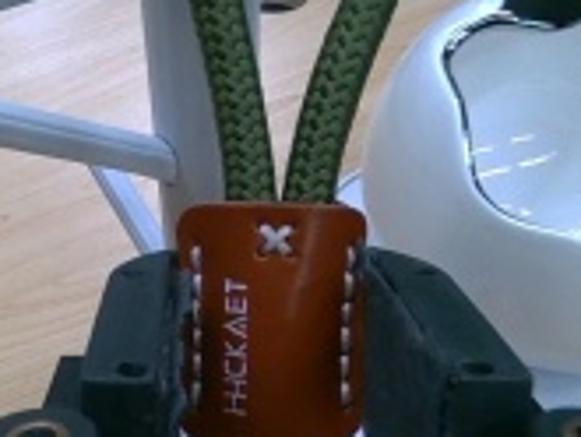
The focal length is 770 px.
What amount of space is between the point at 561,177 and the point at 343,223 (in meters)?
0.23

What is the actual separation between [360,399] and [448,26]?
176 millimetres

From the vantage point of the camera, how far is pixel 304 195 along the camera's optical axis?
9.6cm

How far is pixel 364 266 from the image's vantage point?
0.10 meters

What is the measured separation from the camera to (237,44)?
9.5cm

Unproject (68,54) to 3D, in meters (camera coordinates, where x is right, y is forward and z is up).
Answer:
(-0.130, 0.441, 0.096)

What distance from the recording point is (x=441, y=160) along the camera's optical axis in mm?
224

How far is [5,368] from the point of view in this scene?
26.5 cm

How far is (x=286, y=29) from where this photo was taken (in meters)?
0.47

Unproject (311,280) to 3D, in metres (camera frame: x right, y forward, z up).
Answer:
(0.002, 0.093, -0.008)

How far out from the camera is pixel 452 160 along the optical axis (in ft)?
0.72

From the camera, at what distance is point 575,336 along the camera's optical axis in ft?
0.74

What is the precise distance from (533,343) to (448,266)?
3.4 centimetres

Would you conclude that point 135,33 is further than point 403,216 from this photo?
Yes

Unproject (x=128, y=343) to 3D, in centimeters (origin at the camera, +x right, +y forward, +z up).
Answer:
(-1.7, 7.7, -1.3)

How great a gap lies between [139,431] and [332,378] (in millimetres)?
30

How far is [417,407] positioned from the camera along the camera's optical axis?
8.2 centimetres

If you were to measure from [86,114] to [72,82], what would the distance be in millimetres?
34
